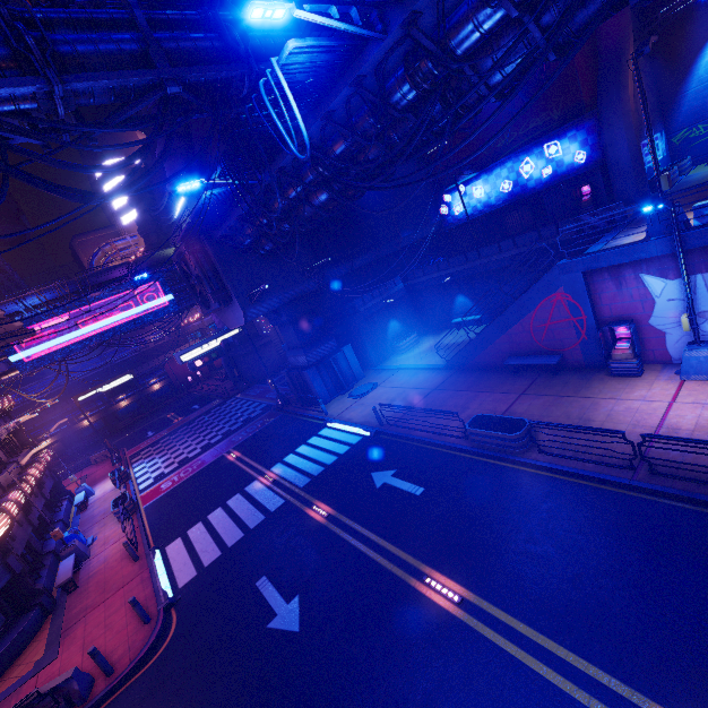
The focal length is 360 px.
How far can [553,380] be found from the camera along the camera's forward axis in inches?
610

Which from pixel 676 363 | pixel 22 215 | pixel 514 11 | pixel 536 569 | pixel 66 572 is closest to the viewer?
pixel 514 11

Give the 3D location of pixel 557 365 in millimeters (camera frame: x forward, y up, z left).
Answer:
(15982, -537, -8939)

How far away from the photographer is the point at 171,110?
10192 mm

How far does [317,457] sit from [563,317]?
13054mm

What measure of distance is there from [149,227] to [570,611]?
144 ft

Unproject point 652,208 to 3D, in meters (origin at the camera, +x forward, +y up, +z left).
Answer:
(10.33, 4.11, -8.44)

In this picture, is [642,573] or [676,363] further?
[676,363]

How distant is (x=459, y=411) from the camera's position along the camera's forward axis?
16.4 m

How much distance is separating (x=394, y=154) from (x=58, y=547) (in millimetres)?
25977

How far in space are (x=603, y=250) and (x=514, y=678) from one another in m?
13.1

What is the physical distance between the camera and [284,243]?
67.4 feet

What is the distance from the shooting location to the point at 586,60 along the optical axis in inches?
880

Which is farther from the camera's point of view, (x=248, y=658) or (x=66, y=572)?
(x=66, y=572)

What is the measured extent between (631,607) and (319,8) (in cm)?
1332

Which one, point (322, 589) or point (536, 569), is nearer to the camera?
point (536, 569)

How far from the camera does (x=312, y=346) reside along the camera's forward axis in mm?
25027

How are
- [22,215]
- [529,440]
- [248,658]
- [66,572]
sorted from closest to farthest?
[248,658] < [529,440] < [66,572] < [22,215]

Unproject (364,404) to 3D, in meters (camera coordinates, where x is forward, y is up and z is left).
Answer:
(21.85, -3.06, -0.64)

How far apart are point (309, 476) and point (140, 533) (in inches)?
379

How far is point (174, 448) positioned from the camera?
102 feet

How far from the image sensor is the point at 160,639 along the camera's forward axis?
37.6 feet

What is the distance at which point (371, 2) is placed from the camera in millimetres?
14047
